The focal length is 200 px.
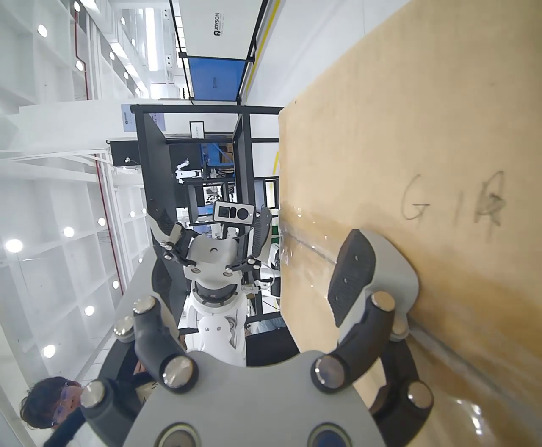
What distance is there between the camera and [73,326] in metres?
3.300

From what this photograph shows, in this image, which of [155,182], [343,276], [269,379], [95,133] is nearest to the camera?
[269,379]

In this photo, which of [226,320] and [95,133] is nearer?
[226,320]

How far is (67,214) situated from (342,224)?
16.117ft

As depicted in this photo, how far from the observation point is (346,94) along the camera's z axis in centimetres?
10.2

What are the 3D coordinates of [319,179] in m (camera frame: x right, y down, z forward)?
(0.036, -0.029, 0.139)

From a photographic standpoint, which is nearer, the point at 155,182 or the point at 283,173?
the point at 283,173

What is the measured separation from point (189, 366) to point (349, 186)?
10.5 cm

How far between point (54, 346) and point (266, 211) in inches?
182.47

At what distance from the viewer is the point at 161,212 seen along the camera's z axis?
0.207 metres

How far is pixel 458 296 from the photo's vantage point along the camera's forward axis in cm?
6.5

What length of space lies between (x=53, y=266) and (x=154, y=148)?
3994mm

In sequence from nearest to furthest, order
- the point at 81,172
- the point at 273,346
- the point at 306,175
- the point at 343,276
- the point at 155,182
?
the point at 343,276, the point at 306,175, the point at 155,182, the point at 273,346, the point at 81,172

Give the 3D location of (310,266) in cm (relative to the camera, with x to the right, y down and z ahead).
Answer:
(3.7, 3.7, 17.1)

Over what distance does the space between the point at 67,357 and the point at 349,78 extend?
4.976 metres

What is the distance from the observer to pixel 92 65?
3.315 m

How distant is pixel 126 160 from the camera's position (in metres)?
2.781

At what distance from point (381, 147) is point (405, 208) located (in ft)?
0.094

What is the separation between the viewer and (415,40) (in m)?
0.064

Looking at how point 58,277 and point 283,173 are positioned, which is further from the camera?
point 58,277

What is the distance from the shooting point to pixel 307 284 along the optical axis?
0.181 m

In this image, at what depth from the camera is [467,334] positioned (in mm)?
62

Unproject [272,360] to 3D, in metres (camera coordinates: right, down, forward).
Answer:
(0.027, 0.625, 0.915)
